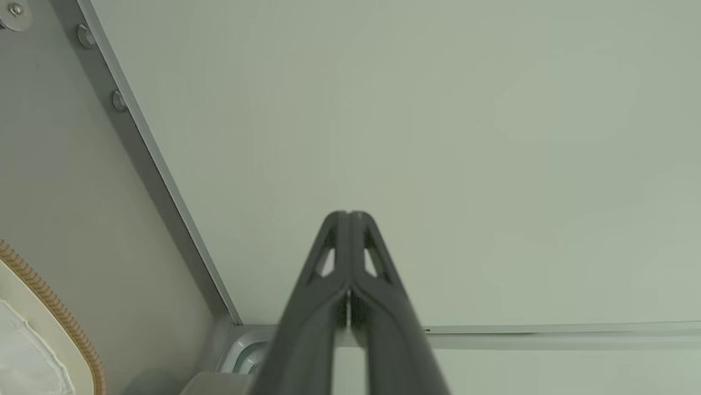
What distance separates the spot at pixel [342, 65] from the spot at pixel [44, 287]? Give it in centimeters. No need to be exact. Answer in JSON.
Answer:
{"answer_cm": 43}
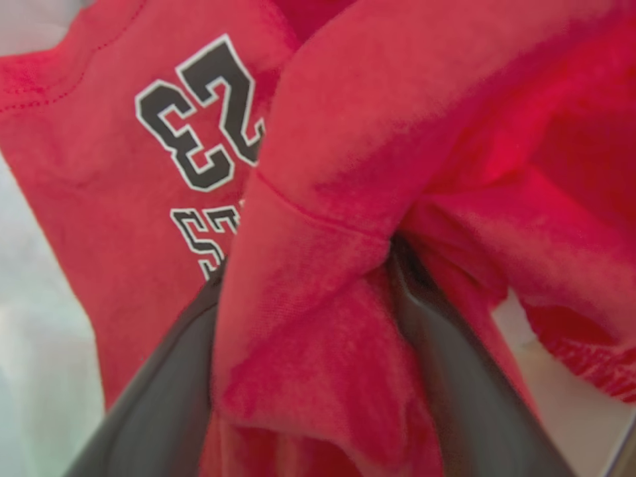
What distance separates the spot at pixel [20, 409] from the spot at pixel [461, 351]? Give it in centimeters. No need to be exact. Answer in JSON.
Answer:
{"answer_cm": 15}
